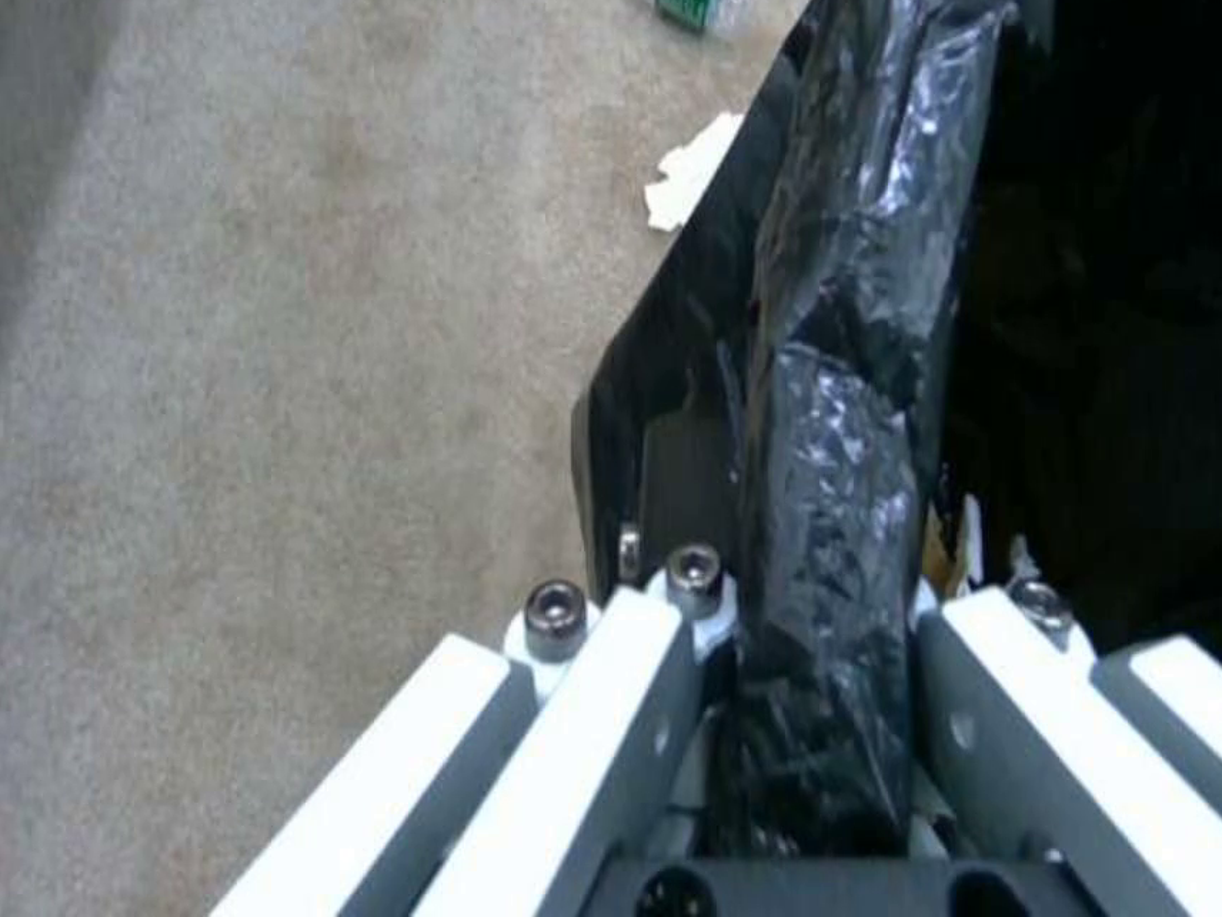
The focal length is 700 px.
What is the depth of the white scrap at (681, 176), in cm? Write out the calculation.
Physical size ≈ 10.7 cm
Opposite edges: (654, 227), (714, 118)
Size in the image = √((714 − 654)² + (227 − 118)²) = 124 px
Depth = focal length × physical size / size in the image = 700 × 10.7 / 124 = 60.4 cm
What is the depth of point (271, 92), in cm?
56.2
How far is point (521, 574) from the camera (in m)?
0.50
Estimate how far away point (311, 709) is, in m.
0.44
